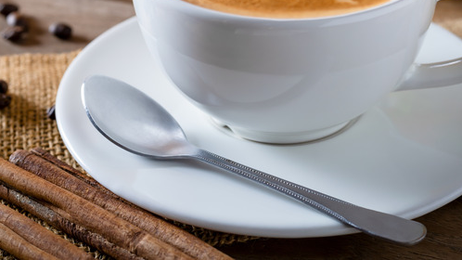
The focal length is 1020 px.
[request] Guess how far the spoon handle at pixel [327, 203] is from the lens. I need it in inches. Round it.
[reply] about 12 in
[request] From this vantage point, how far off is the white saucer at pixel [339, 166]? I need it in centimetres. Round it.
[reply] about 34 cm
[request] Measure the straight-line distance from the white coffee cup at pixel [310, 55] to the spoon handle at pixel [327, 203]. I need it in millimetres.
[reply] about 46 mm
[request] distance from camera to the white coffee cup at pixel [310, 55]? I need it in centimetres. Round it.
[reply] about 31 cm
